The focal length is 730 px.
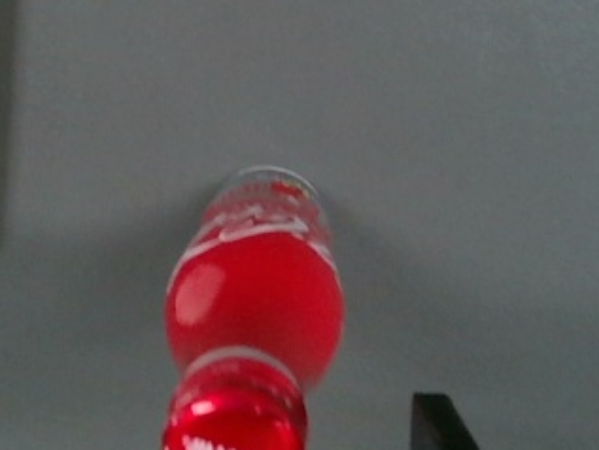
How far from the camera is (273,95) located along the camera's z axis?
308mm

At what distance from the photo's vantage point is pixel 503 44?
30.7 centimetres

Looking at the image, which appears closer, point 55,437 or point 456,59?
point 456,59

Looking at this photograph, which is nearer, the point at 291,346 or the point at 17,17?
the point at 291,346

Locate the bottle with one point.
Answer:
(254, 335)

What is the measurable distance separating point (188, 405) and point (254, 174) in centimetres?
17.4

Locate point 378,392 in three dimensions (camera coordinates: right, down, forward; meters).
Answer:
(0.035, 0.074, 0.339)

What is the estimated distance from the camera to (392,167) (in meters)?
0.317

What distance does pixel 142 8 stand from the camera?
0.297 metres

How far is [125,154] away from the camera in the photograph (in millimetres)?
311

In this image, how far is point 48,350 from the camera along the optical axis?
32.9cm

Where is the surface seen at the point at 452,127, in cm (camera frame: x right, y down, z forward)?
(6.5, -4.2, 31.4)

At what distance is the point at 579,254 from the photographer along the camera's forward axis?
1.078 feet

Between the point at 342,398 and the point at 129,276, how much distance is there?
110 millimetres

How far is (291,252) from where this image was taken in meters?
0.210

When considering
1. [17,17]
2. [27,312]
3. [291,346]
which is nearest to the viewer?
[291,346]

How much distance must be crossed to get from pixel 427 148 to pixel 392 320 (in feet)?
0.255

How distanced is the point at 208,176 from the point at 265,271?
0.123m
